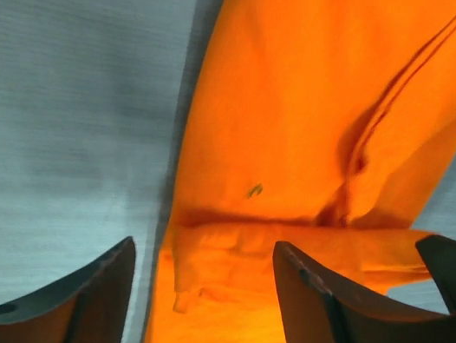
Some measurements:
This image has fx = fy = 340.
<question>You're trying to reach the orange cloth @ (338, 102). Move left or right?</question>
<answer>Hmm, right.</answer>
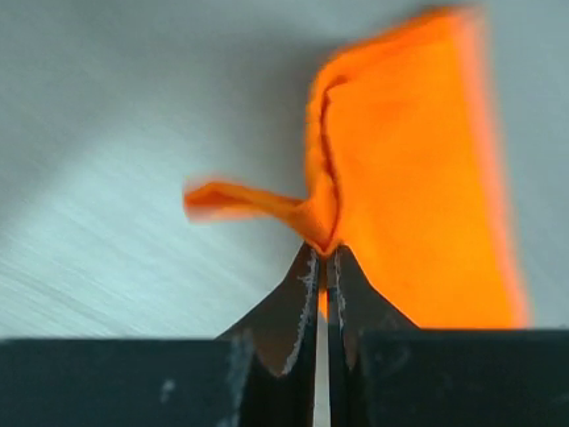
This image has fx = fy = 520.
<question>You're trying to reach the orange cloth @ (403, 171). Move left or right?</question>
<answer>Hmm, right.</answer>
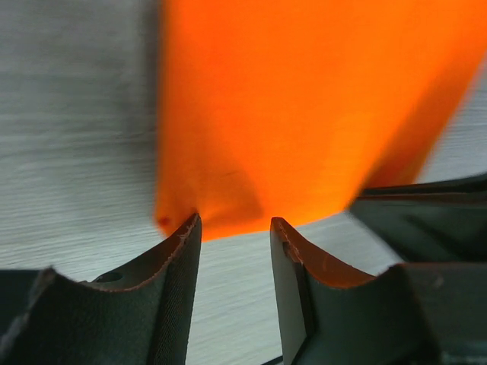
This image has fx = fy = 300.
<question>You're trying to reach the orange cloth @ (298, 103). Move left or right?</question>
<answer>Hmm, right.</answer>
